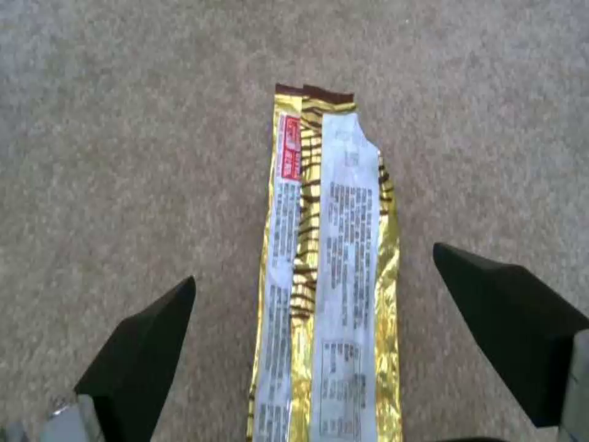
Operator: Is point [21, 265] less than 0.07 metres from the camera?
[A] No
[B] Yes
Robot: [A] No
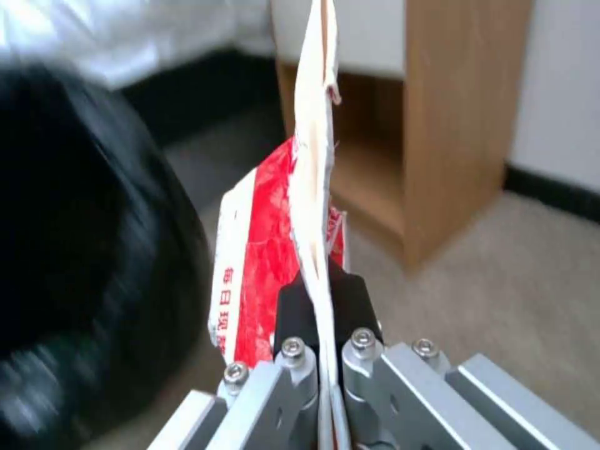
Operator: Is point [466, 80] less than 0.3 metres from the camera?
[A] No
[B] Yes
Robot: [A] No
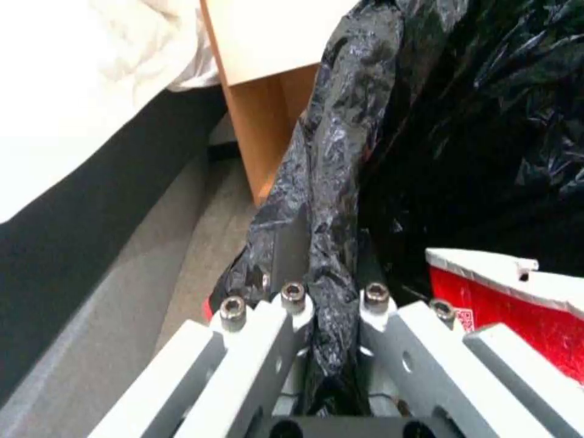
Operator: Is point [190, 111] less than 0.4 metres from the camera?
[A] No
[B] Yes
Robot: [A] No
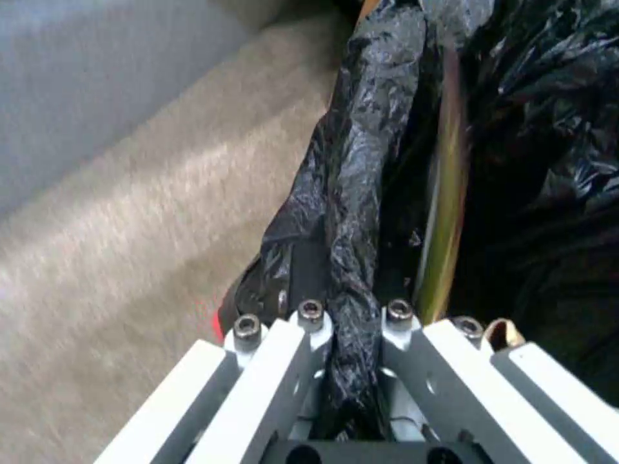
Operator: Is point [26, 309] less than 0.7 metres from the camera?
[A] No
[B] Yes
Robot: [B] Yes
